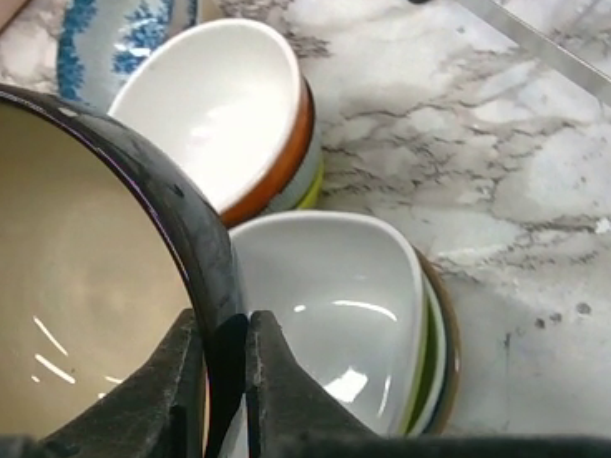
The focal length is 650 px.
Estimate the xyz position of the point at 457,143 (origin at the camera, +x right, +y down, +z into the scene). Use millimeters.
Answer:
(77, -44, 340)

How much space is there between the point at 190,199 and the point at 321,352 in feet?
0.523

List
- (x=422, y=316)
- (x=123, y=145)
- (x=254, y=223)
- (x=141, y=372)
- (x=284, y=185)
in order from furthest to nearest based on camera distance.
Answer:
(x=284, y=185) → (x=254, y=223) → (x=422, y=316) → (x=123, y=145) → (x=141, y=372)

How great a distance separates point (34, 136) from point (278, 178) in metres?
0.142

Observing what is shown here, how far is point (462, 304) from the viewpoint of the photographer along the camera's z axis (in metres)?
0.317

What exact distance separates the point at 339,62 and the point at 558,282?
0.183 metres

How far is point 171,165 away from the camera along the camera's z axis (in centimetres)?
14.7

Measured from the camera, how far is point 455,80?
0.350m

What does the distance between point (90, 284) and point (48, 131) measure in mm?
50

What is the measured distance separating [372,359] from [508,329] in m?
0.073

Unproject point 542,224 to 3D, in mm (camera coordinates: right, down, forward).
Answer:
(109, -2, 307)

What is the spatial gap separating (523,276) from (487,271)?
1.7 cm

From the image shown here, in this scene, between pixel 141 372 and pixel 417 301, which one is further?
pixel 417 301

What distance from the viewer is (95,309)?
19.0 cm

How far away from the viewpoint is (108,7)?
1.424 feet

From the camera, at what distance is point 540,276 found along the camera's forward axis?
0.989 ft

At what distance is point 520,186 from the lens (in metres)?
0.317

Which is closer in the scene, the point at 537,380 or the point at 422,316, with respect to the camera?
the point at 422,316

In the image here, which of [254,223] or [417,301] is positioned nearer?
[417,301]

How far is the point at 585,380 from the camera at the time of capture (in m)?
0.281

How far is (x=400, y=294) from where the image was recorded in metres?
0.254

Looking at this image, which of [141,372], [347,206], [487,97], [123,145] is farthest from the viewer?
[347,206]

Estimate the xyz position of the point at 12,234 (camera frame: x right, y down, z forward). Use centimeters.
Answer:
(-8.5, 0.2, 18.2)
